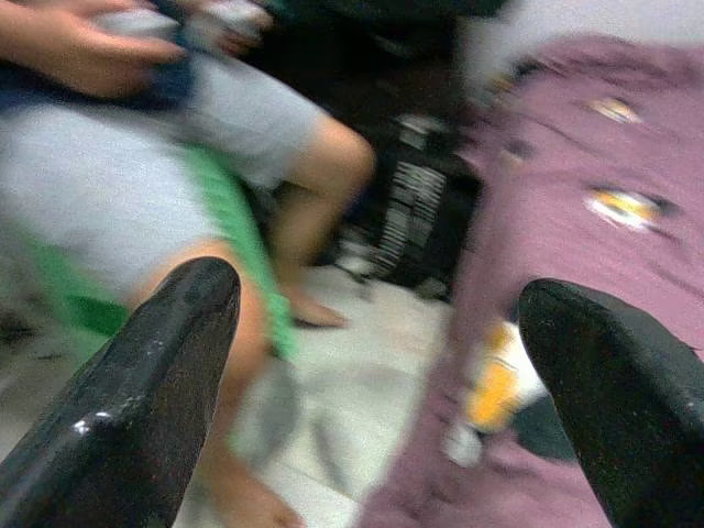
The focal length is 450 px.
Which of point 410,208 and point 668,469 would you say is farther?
point 410,208

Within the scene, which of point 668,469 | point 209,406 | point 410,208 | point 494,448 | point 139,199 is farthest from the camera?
point 410,208

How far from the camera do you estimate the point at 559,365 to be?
0.089 metres

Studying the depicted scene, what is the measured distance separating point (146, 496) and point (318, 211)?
87.4 centimetres

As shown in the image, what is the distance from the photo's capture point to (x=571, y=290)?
0.284ft

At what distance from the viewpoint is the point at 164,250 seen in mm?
500

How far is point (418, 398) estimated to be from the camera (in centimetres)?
93.9

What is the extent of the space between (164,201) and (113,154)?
0.275 ft

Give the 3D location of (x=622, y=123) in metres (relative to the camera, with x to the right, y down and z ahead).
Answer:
(0.573, -0.305, 0.957)

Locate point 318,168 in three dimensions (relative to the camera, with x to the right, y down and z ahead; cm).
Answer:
(-7.0, -18.4, 85.4)

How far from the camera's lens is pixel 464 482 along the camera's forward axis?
0.445 metres

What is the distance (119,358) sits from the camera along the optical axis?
63mm

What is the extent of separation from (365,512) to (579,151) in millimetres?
764

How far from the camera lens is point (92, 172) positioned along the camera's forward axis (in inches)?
20.07

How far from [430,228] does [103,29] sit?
78.0 centimetres

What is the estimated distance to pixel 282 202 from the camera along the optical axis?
0.935 metres

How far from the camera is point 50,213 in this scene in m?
0.508

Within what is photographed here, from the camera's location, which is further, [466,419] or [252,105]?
[252,105]

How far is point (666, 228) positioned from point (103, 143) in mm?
760

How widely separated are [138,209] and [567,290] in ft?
1.686

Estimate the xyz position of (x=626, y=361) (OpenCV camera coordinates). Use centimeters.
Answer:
(4.1, 1.5, 6.8)

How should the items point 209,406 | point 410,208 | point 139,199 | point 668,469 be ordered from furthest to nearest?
point 410,208 > point 139,199 > point 209,406 > point 668,469

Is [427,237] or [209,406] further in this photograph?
[427,237]
